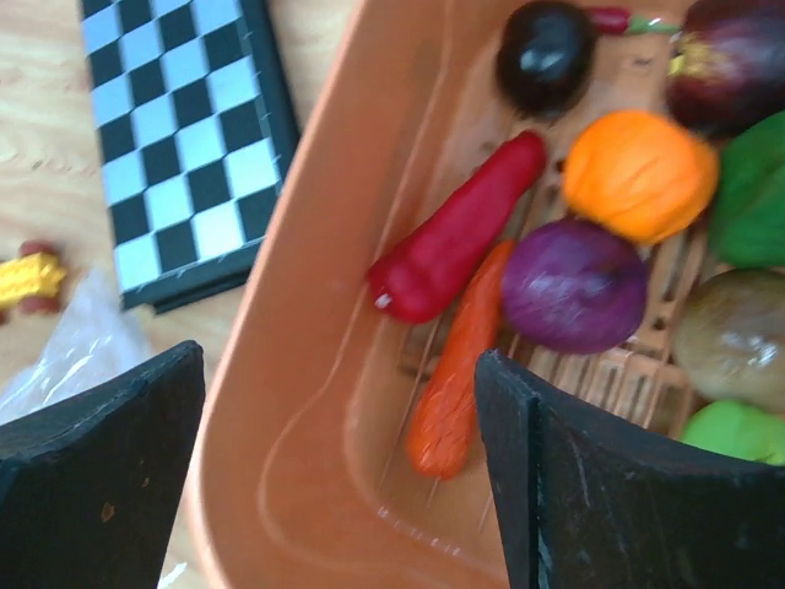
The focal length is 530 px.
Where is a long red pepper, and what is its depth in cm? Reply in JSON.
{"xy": [420, 275], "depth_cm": 28.8}
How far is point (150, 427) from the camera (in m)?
0.111
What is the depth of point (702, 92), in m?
0.260
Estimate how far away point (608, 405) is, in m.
0.301
